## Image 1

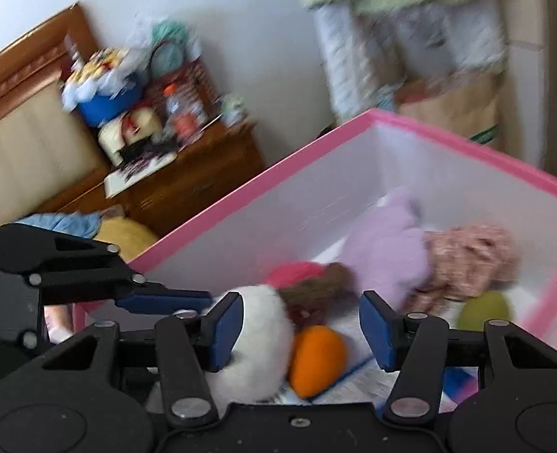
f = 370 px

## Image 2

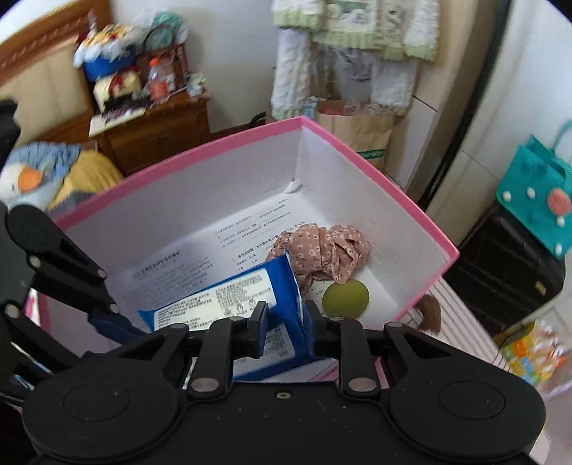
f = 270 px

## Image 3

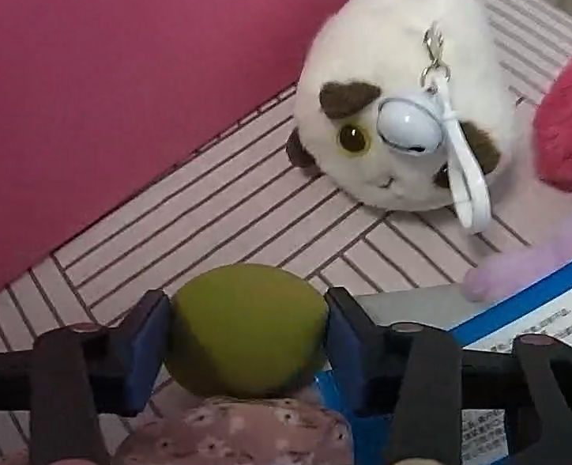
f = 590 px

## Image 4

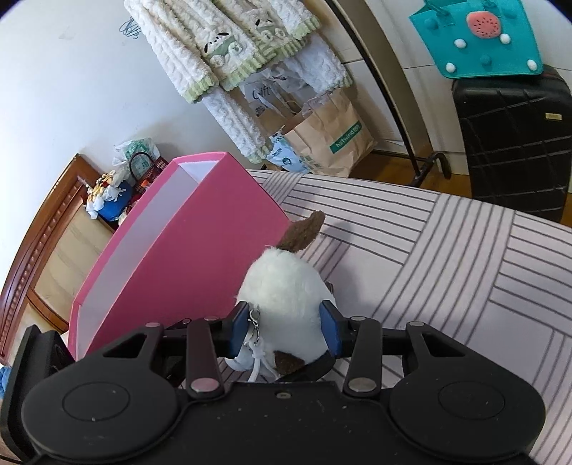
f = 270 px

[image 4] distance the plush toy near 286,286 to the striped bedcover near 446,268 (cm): 11.0
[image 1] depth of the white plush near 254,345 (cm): 20.0
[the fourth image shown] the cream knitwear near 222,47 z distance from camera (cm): 64.2
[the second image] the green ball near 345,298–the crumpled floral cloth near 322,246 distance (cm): 4.8
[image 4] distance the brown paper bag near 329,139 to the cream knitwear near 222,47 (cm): 52.3
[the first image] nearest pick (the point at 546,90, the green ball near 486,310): green ball near 486,310
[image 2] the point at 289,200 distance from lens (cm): 31.6
